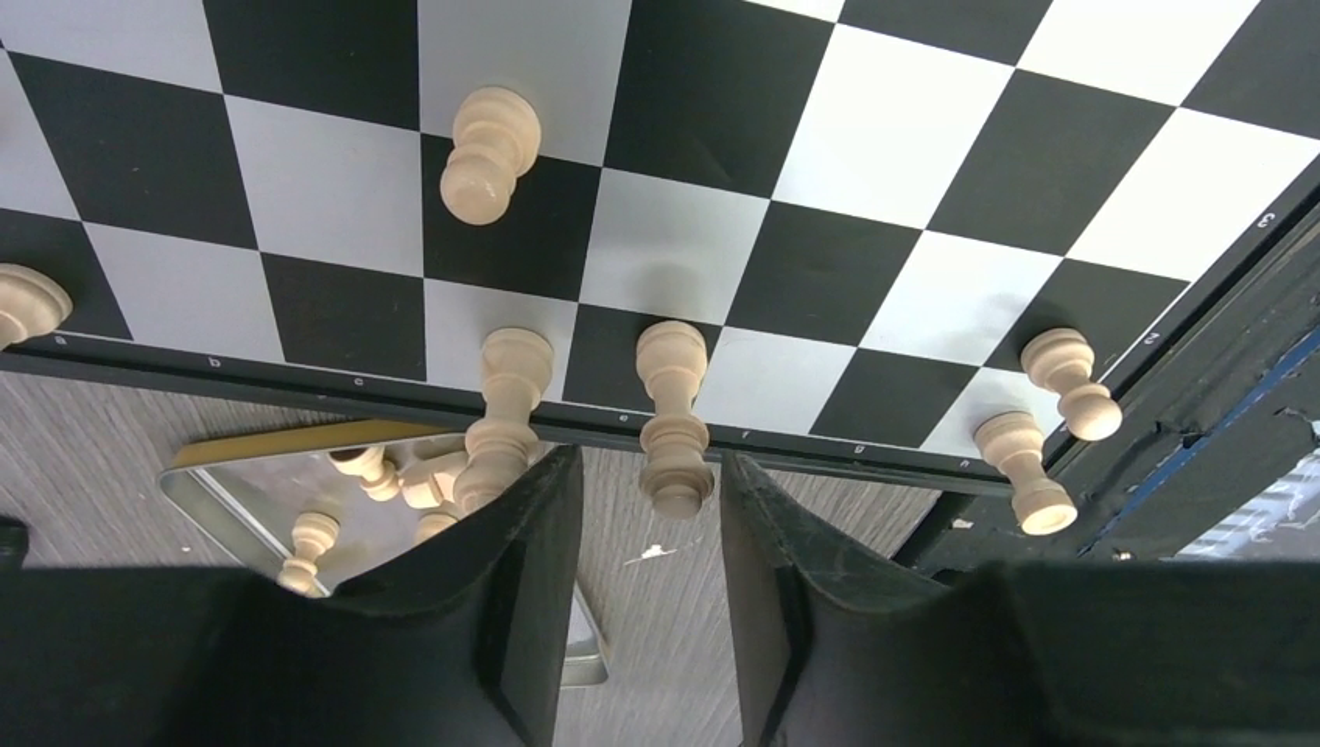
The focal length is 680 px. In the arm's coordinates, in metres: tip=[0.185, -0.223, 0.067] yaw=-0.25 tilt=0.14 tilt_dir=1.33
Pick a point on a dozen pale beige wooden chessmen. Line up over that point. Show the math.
Dozen pale beige wooden chessmen: at (671, 343)
Going straight down, the gripper lands at: (645, 457)
Gap right in the picture: about 0.005 m
Gap up in the picture: about 0.012 m
Picture right, in the arm's axes = (cos(yaw), sin(yaw)) = (cos(-0.25), sin(-0.25)) = (0.969, -0.247)
Picture up, in the arm's axes = (-sin(yaw), cos(yaw)) = (0.247, 0.969)
Move = gap right * picture right + gap up * picture up = 0.005 * (0.969, -0.247) + 0.012 * (0.247, 0.969) = (0.008, 0.010) m
New position = tip + move = (0.185, -0.223) + (0.008, 0.010) = (0.193, -0.213) m
Distance to move = sqrt(0.008^2 + 0.010^2) = 0.013 m
Lined up before the move (within 0.02 m)? 0.013 < 0.02, so yes
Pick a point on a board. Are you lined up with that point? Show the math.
Board: at (872, 182)
Going straight down, the gripper lands at: (645, 457)
Gap right in the picture: about 0.046 m
Gap up in the picture: about 0.051 m
Picture right, in the arm's axes = (cos(yaw), sin(yaw)) = (cos(-0.25), sin(-0.25)) = (0.969, -0.247)
Picture up, in the arm's axes = (-sin(yaw), cos(yaw)) = (0.247, 0.969)
Move = gap right * picture right + gap up * picture up = 0.046 * (0.969, -0.247) + 0.051 * (0.247, 0.969) = (0.057, 0.038) m
New position = tip + move = (0.185, -0.223) + (0.057, 0.038) = (0.242, -0.185) m
Distance to move = sqrt(0.057^2 + 0.038^2) = 0.069 m
Lined up (within 0.02 m)? 0.069 >= 0.02, so no
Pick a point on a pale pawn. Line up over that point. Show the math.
Pale pawn: at (1011, 439)
Going straight down, the gripper lands at: (645, 457)
Gap right in the picture: about 0.101 m
Gap up in the picture: about -0.024 m, after correcting for the viewing angle (in raw pixels, the point is above the landing spot)
Picture right, in the arm's axes = (cos(yaw), sin(yaw)) = (cos(-0.25), sin(-0.25)) = (0.969, -0.247)
Picture up, in the arm's axes = (-sin(yaw), cos(yaw)) = (0.247, 0.969)
Move = gap right * picture right + gap up * picture up = 0.101 * (0.969, -0.247) + (-0.024) * (0.247, 0.969) = (0.092, -0.048) m
New position = tip + move = (0.185, -0.223) + (0.092, -0.048) = (0.277, -0.271) m
Distance to move = sqrt(0.092^2 + (-0.048)^2) = 0.104 m
Lined up before the move (within 0.02 m)? 0.104 >= 0.02, so no
